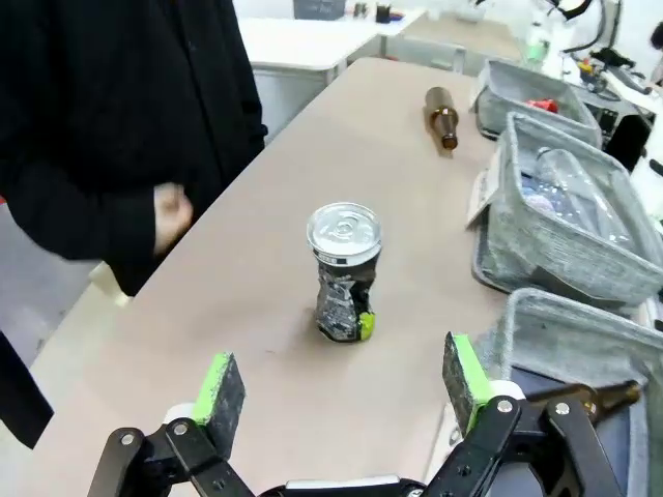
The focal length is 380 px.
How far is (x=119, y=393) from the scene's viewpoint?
0.958 feet

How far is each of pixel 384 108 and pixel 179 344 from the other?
574mm

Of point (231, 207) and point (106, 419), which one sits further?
point (231, 207)

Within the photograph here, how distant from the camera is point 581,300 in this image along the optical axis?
335mm

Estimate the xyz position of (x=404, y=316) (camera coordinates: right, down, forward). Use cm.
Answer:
(7.2, 6.2, 36.6)

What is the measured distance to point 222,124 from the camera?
537 mm

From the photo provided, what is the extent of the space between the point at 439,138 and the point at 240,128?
1.080 ft

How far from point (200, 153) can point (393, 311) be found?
350 mm

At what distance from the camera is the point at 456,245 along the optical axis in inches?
17.17

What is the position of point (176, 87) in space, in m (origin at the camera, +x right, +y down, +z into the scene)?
(-0.203, -0.218, 0.428)

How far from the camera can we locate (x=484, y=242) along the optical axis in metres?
0.432

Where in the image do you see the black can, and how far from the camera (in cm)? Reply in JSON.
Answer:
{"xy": [345, 271], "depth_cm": 25.7}

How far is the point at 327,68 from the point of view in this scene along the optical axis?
90.2 centimetres

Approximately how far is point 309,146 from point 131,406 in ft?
1.481

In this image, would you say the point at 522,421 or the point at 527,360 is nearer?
the point at 522,421

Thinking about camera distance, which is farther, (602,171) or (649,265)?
(602,171)

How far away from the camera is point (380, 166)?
0.547m

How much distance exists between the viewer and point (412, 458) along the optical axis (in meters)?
0.268
